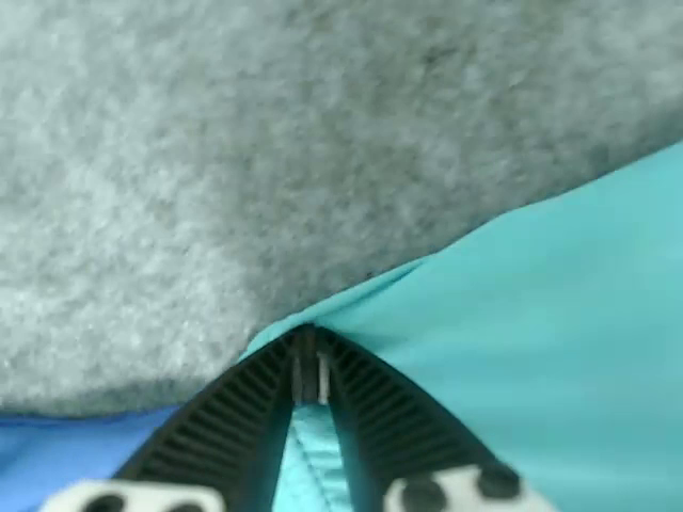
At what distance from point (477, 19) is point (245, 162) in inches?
2.31

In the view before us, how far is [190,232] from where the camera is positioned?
0.117 meters

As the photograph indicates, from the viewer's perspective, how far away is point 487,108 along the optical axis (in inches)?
4.23

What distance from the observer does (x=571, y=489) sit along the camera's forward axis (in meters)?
0.124

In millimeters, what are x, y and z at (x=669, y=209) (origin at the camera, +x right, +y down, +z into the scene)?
(74, -11, 109)

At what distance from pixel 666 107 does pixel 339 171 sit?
0.074 metres

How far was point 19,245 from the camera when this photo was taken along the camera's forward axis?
0.117 meters

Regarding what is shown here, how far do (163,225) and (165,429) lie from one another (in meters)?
0.049

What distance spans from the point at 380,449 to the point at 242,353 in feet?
0.172

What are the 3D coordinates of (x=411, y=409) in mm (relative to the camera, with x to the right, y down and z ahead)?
(14, 30, 96)

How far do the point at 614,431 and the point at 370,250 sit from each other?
7.6 cm

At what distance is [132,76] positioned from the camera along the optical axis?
106mm

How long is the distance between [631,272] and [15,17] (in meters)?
0.147

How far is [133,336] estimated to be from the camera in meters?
0.126

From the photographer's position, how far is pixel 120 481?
0.076 meters

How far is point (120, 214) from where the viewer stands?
0.115 meters

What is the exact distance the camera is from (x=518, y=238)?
111 millimetres

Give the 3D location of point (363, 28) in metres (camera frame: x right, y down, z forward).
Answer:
(0.005, -0.049, 0.102)
